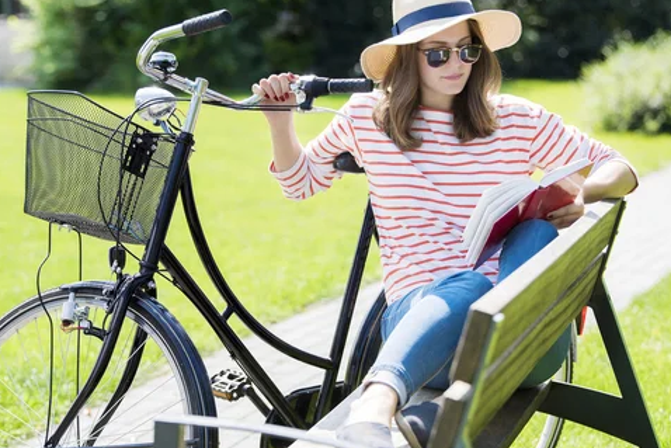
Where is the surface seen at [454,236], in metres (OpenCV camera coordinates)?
(0.34, 0.04, 3.28)

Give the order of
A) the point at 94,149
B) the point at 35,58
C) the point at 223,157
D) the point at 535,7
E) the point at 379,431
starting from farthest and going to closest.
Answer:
the point at 535,7 > the point at 35,58 > the point at 223,157 > the point at 94,149 > the point at 379,431

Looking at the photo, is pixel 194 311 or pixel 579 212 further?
pixel 194 311

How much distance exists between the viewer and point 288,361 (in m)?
5.38

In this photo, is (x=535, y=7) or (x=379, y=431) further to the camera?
(x=535, y=7)

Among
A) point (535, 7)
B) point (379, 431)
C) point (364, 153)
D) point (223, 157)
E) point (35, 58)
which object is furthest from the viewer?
point (535, 7)

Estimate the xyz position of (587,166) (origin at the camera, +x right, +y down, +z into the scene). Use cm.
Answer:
(72, -16, 328)

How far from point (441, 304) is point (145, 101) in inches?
35.5

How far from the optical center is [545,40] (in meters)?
25.2

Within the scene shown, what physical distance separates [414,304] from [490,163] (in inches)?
27.0

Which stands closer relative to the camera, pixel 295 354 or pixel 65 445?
pixel 65 445

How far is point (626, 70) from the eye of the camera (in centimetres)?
1600

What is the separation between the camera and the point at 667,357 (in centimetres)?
534

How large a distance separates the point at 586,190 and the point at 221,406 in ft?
6.93

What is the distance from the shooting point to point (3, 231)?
8.58 metres

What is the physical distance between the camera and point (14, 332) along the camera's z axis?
9.82 ft

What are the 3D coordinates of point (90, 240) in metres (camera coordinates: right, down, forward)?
(-1.77, 0.12, 8.21)

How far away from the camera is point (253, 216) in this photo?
931 centimetres

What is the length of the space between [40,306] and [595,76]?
45.6 ft

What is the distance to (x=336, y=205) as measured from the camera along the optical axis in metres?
9.91

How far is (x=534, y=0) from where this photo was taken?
25795 mm

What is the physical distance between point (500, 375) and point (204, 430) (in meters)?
0.80

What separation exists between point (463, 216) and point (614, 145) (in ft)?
36.6
